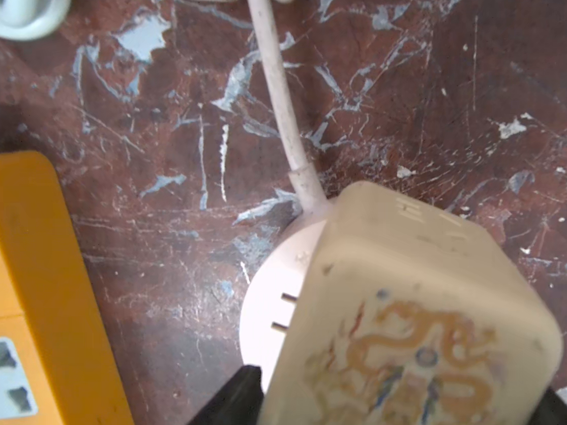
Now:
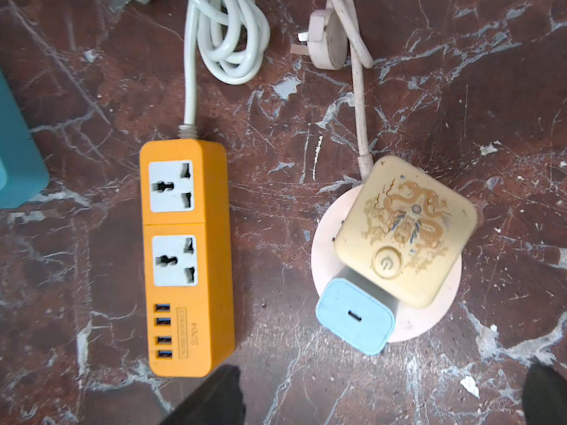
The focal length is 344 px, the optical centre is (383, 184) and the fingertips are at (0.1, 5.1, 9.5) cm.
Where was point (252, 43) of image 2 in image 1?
out of view
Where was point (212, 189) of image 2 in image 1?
[26, 248]
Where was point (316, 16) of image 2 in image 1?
out of view
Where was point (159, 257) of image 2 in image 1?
out of view
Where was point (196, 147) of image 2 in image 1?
out of view
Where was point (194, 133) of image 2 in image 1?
out of view
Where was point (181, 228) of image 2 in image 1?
out of view
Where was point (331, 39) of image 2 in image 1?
out of view
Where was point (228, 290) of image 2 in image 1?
[108, 388]
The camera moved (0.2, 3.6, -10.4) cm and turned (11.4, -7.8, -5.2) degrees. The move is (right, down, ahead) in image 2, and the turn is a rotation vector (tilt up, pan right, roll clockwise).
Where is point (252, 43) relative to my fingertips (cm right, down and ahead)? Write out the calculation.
Same point in image 1: out of view, so can't triangulate
Depth ~ 22.6 cm
Right of the camera ~ -8.6 cm
Down from the camera ~ -8.6 cm
From the fingertips = (right, down, depth) - fingertips = (-8.6, -8.6, 22.6) - (0.1, 5.1, 9.5) = (-8.7, -13.7, 13.1) cm
Between the fingers? no
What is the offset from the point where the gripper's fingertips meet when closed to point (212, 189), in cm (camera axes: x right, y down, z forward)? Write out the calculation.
Same point in image 1: (26, 248)
Lens distortion: small
Without the rotation = (26, 248) rotated by (-11.4, 7.8, 5.2) degrees = (92, 281)
Parallax in x = 92 - 212 = -120 px
Pixels from centre = 92 - 383 = -291 px
Depth = (focal length * move right - pixels from centre * move ahead) / parallax = (344 * 0.2 - (-291) * (-10.4)) / (-120) = (68.8 - 3026.4) / (-120) = -2957.6 / (-120) = 24.6 cm
Right of the camera = (x - centre x) * depth / focal length = (212 - 383) * 24.6 / 344 = -12.2 cm
Down from the camera = (y - centre y) * depth / focal length = (189 - 184) * 24.6 / 344 = 0.4 cm
From the fingertips = (right, down, depth) - fingertips = (-12.2, 0.4, 24.6) - (0.1, 5.1, 9.5) = (-12.3, -4.7, 15.1) cm
Between the fingers? no
